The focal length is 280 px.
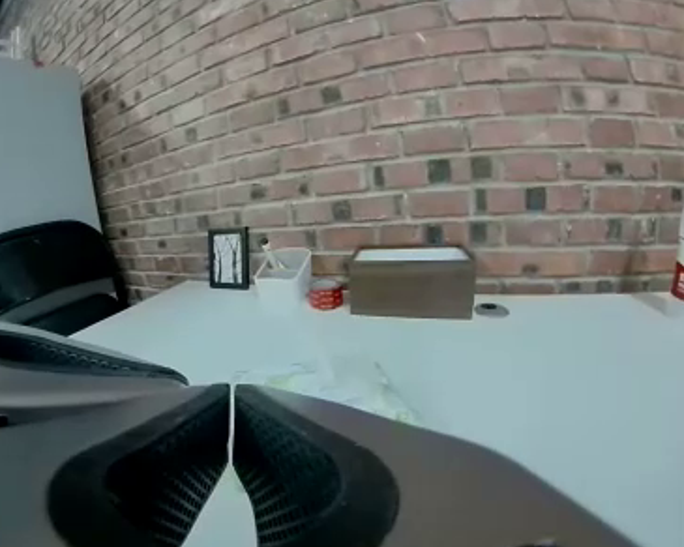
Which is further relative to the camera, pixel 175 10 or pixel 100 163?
pixel 100 163

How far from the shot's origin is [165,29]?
1.597 feet

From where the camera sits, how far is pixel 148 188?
0.65 m

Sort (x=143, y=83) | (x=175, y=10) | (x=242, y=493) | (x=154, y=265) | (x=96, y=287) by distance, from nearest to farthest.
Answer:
(x=242, y=493)
(x=175, y=10)
(x=143, y=83)
(x=96, y=287)
(x=154, y=265)

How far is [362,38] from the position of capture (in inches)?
17.99

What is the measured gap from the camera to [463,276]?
444 mm

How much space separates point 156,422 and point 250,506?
0.602ft

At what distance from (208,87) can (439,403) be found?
2.419 ft

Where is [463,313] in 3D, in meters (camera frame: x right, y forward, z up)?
(0.192, 0.461, -0.063)

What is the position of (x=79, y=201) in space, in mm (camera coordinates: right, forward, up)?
(-748, 570, 210)

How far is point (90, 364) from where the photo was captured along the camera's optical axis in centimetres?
7.5

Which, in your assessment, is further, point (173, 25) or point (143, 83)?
point (143, 83)

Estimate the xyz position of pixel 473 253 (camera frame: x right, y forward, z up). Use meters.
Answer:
(0.249, 0.553, 0.034)

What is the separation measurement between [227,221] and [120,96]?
54.6 centimetres

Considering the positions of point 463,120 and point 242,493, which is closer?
point 242,493

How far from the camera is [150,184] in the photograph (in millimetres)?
648

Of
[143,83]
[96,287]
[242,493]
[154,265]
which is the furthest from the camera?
[154,265]

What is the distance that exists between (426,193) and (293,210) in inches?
10.54

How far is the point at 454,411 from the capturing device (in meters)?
0.29

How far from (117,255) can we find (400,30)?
1.03 meters

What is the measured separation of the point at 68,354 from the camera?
0.235 feet

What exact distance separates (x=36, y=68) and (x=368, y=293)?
3.452 ft

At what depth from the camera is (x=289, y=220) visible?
0.61 metres
